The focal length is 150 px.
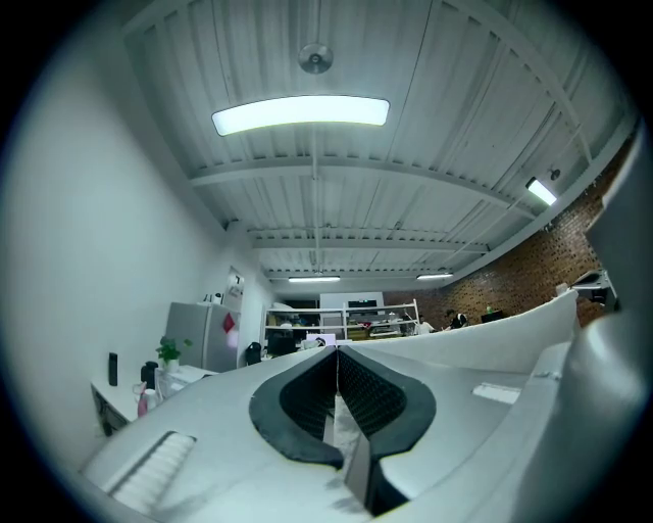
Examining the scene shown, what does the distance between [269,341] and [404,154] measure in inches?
153.01

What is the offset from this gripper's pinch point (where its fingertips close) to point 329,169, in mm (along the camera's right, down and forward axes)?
(-17, -964, 1198)

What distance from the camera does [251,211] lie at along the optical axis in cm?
201.2

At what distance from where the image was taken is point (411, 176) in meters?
1.344

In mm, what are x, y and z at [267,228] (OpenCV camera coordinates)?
(-1019, -608, 2372)

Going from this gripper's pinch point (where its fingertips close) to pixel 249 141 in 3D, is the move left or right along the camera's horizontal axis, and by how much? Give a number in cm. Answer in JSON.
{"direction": "left", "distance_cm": 78.1}

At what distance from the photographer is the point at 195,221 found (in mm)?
1382

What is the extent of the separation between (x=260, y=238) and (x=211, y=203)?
106.7 cm

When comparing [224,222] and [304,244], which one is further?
[304,244]

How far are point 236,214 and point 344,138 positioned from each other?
178.9 centimetres

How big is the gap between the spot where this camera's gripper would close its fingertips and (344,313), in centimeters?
359.8

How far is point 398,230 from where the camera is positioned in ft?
8.133

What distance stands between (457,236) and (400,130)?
2.581 metres

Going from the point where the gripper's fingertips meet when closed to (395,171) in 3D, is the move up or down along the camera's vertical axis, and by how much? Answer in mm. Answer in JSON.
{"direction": "up", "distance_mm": 1000}

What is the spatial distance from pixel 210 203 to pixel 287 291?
2852 mm

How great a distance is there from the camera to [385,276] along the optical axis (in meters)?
4.103

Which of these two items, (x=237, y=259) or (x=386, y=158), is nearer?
(x=386, y=158)

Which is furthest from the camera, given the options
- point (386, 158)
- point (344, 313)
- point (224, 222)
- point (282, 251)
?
point (344, 313)

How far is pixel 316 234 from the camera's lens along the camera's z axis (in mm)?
2189

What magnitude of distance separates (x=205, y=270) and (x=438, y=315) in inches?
250.06

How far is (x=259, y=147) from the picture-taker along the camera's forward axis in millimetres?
1208

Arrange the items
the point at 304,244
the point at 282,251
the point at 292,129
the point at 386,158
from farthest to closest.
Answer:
the point at 282,251 > the point at 304,244 > the point at 386,158 > the point at 292,129

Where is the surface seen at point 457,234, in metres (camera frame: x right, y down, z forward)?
(2.578, -0.628, 2.546)

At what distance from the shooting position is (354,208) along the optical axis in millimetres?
2055

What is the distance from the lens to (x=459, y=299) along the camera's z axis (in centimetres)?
378.7

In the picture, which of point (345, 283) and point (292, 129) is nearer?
point (292, 129)

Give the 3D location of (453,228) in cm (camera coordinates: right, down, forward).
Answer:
(231.0, -69.6, 237.5)
